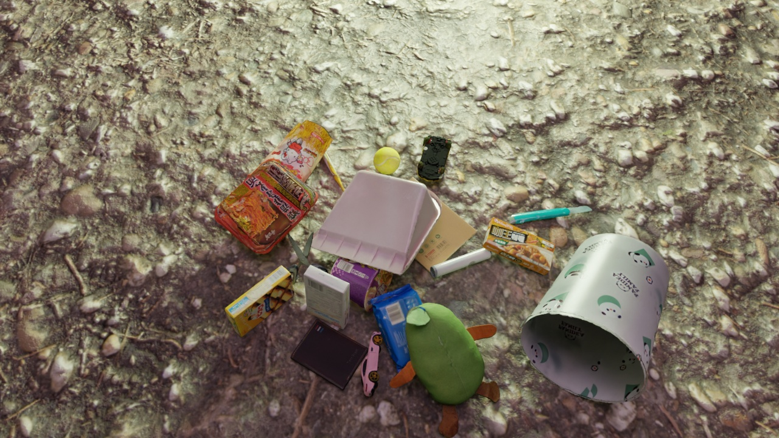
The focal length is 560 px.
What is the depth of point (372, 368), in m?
1.038
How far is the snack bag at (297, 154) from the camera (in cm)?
134.0
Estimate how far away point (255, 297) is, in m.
1.085
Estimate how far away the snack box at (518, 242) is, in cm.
122.8
